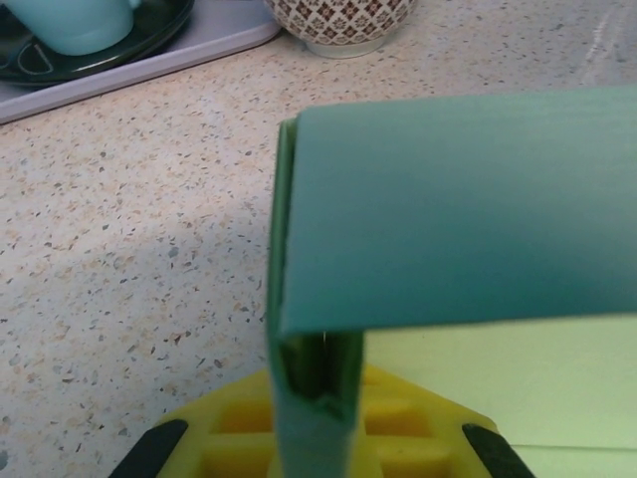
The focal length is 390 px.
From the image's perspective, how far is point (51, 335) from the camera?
145mm

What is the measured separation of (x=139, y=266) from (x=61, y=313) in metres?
0.03

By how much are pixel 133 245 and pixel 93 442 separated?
0.08 metres

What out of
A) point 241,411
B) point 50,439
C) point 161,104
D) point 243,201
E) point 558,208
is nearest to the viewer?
point 558,208

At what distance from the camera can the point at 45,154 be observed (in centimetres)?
20.8

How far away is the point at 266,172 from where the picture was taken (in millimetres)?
184

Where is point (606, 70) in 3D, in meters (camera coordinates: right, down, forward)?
(0.153, -0.089, 0.204)

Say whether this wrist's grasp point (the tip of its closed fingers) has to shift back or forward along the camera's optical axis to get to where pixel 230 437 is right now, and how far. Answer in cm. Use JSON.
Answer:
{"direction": "back", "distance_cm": 3.5}

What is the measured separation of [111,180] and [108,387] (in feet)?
0.34

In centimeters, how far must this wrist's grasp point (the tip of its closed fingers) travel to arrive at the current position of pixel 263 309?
5.5

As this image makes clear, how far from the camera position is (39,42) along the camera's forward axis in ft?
0.82

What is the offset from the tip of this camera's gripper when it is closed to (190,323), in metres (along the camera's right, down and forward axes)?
(-0.048, -0.003, 0.049)

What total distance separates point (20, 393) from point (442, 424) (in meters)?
0.14

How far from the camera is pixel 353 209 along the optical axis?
43mm

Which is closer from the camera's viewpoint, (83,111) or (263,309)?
(263,309)

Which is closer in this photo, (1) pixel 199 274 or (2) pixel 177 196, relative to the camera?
(1) pixel 199 274

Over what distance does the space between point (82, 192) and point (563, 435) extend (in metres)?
0.22

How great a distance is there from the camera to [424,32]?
0.24 m

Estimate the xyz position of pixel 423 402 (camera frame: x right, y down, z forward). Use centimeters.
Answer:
(1.9, 2.9, 6.9)

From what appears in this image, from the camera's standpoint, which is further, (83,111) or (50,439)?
(83,111)

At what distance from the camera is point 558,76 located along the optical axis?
205 mm

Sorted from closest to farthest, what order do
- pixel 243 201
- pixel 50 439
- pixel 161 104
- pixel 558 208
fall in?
pixel 558 208 → pixel 50 439 → pixel 243 201 → pixel 161 104

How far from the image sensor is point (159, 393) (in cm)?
12.8

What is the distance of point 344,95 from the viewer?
21.3 cm

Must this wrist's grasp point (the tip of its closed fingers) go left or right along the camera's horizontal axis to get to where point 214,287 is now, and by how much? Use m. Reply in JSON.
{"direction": "left", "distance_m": 0.042}

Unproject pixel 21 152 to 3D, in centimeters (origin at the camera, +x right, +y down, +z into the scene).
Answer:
(-16.4, -4.7, 21.1)

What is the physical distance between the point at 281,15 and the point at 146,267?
0.15 m
